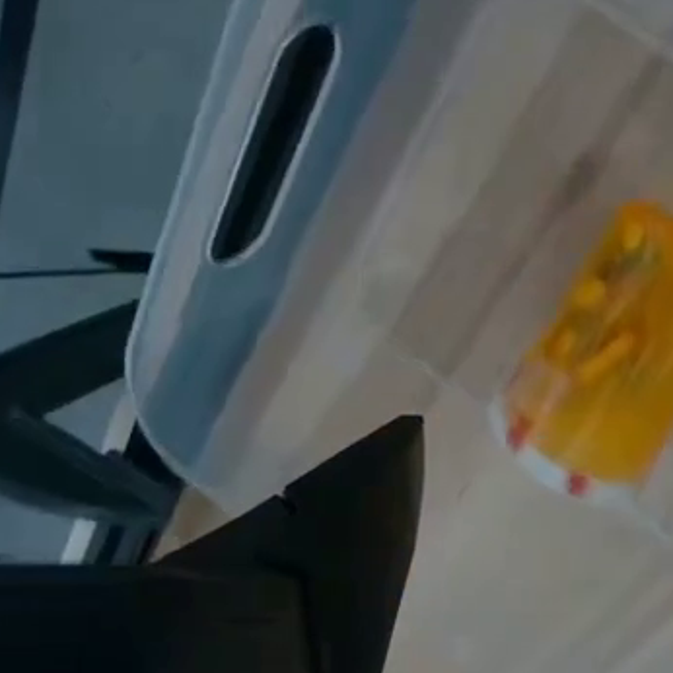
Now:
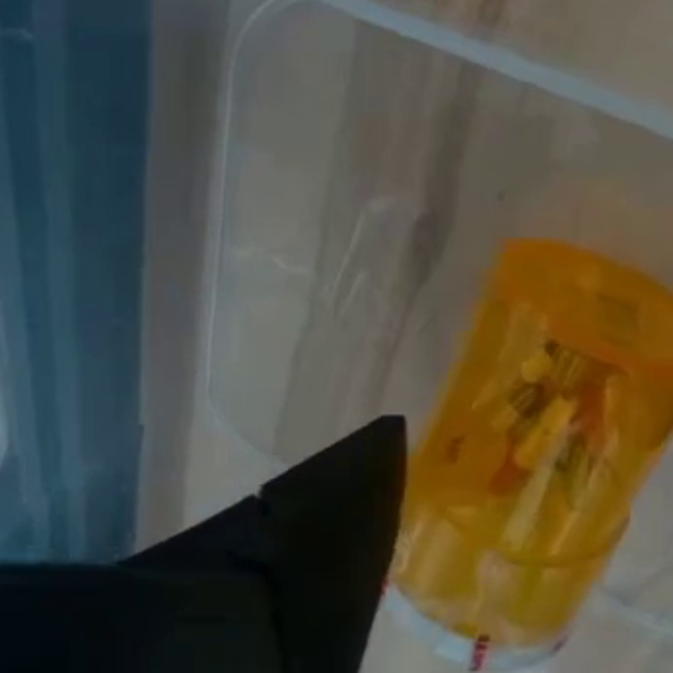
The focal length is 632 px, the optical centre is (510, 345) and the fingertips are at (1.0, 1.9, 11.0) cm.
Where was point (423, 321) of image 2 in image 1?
[555, 241]
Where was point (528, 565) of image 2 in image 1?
[602, 442]
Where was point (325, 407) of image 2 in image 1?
[452, 299]
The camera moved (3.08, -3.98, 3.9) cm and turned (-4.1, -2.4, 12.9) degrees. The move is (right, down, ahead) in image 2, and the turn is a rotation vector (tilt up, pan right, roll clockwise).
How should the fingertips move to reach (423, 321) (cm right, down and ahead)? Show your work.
Same point in image 1: (555, 241)
Lens distortion: small
Without the rotation = (555, 241) rotated by (4.1, 2.4, -12.9) degrees = (552, 183)
Disparity in y = 183 - 321 = -138 px
Pixels from centre = 183 - 345 = -162 px
Depth = (focal length · move down - pixels from centre · move ahead) / disparity = (632 · (-3.98) - (-162) · 3.9) / (-138) = (-2515.36 - (-631.8)) / (-138) = -1883.56 / (-138) = 13.6 cm
Right of the camera = (x - centre x) · depth / focal length = (423 - 510) · 13.6 / 632 = -1.9 cm
Down from the camera = (y - centre y) · depth / focal length = (321 - 345) · 13.6 / 632 = -0.5 cm
From the fingertips = (right, down, depth) - fingertips = (-1.9, -0.5, 13.6) - (1.0, 1.9, 11.0) = (-2.9, -2.4, 2.6) cm
Between the fingers? no
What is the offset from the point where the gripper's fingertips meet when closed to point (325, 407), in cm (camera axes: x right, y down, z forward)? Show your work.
Same point in image 1: (452, 299)
Lens distortion: small
Without the rotation = (452, 299) rotated by (4.1, 2.4, -12.9) degrees = (464, 265)
Disparity in y = 265 - 407 = -142 px
Pixels from centre = 265 - 345 = -80 px
Depth = (focal length · move down - pixels from centre · move ahead) / disparity = (632 · (-3.98) - (-80) · 3.9) / (-142) = (-2515.36 - (-312)) / (-142) = -2203.36 / (-142) = 15.5 cm
Right of the camera = (x - centre x) · depth / focal length = (325 - 510) · 15.5 / 632 = -4.5 cm
Down from the camera = (y - centre y) · depth / focal length = (407 - 345) · 15.5 / 632 = 1.5 cm
From the fingertips = (right, down, depth) - fingertips = (-4.5, 1.5, 15.5) - (1.0, 1.9, 11.0) = (-5.5, -0.4, 4.5) cm
Between the fingers? no
